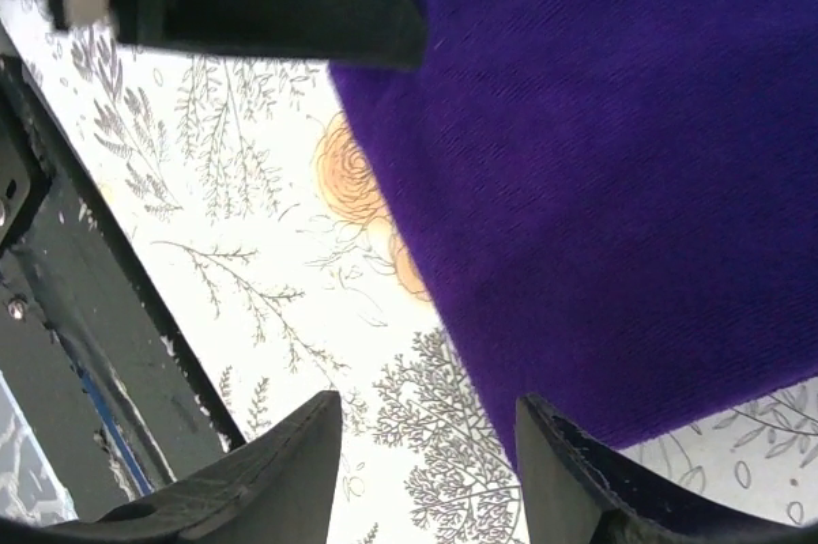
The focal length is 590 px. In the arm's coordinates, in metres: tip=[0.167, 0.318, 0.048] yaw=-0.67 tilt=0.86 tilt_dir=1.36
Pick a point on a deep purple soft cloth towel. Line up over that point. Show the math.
Deep purple soft cloth towel: pixel (690, 176)
Going straight down, the gripper lands at: (480, 376)
Offset right in the picture ~ 0.057 m
Offset up in the picture ~ 0.057 m
Picture right, in the arm's axes = (cos(yaw), sin(yaw)) = (cos(-0.67), sin(-0.67)) = (0.784, -0.621)
Picture up, in the arm's axes = (-sin(yaw), cos(yaw)) = (0.621, 0.784)
Move = offset right * picture right + offset up * picture up = 0.057 * (0.784, -0.621) + 0.057 * (0.621, 0.784) = (0.080, 0.009) m
Goal = tip + move = (0.167, 0.318) + (0.080, 0.009) = (0.247, 0.327) m
Distance to move = sqrt(0.080**2 + 0.009**2) = 0.081 m
Lined up before moving (within 0.02 m)? 0.081 >= 0.02, so no
